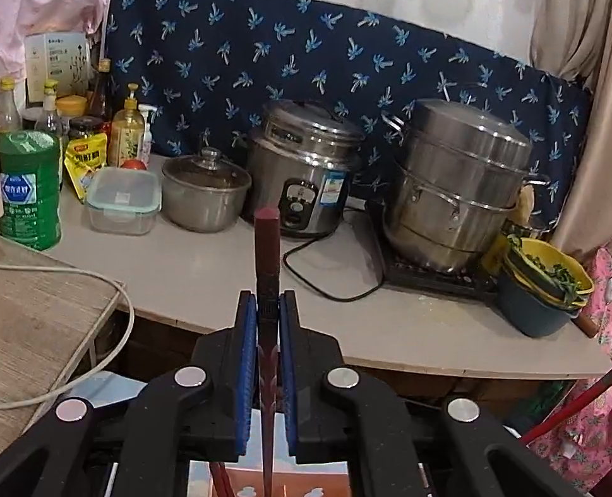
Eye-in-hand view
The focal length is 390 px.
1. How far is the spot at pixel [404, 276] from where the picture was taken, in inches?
30 in.
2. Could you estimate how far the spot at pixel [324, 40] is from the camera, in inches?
35 in.
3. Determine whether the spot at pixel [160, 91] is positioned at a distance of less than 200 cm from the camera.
Yes.
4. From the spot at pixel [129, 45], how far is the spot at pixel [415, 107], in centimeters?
78 cm.
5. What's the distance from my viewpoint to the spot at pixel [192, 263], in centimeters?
67 cm.
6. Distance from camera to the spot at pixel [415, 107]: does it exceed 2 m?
No.
